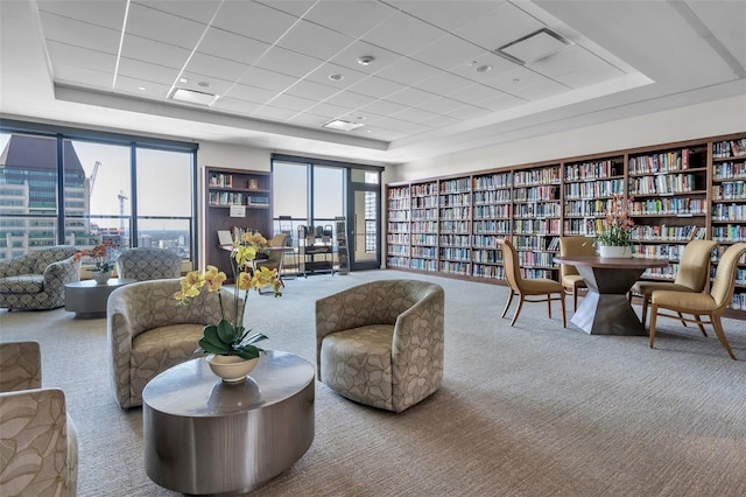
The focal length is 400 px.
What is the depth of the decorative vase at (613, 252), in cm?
457.8
